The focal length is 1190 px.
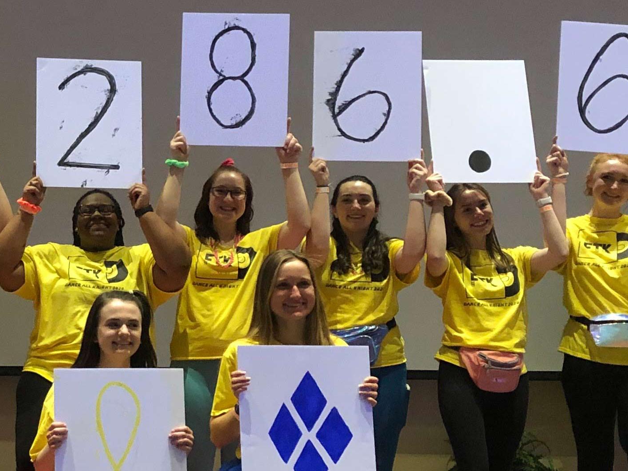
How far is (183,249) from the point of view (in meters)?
3.61

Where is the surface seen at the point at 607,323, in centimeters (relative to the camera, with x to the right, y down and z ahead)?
(89, 27, 396)

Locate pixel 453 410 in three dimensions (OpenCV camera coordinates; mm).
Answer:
(416, 537, 3807)

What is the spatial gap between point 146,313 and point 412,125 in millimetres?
1156

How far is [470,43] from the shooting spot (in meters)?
5.42

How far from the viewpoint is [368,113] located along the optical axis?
154 inches

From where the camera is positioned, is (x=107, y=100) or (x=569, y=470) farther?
(x=569, y=470)

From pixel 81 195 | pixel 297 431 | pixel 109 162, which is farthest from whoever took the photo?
pixel 81 195

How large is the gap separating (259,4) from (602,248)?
196cm

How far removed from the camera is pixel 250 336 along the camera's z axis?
3.15 m

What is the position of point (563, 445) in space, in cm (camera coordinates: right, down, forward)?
(106, 92, 551)

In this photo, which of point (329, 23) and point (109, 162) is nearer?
point (109, 162)

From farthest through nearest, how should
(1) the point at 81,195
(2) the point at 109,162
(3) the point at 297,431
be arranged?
(1) the point at 81,195 → (2) the point at 109,162 → (3) the point at 297,431

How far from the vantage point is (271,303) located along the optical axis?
312 cm

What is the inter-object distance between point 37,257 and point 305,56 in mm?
1999

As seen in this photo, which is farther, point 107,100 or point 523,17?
point 523,17

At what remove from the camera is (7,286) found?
359 centimetres

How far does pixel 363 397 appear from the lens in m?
3.00

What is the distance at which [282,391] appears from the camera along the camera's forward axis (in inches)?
116

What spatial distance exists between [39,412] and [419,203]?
135 cm

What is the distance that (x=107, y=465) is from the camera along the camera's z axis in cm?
285

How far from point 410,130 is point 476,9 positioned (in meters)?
1.70

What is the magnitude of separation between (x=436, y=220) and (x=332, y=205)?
341 millimetres
